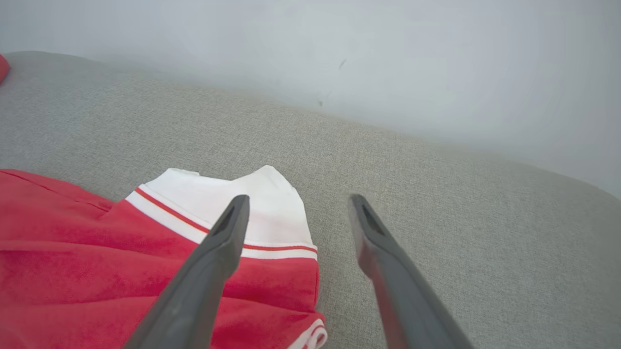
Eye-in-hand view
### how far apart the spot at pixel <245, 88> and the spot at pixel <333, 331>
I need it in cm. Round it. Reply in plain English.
Just about 47 cm.

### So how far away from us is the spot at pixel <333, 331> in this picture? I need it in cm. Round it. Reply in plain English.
Depth: 17 cm.

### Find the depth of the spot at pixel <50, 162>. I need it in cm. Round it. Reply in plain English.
23 cm, roughly.

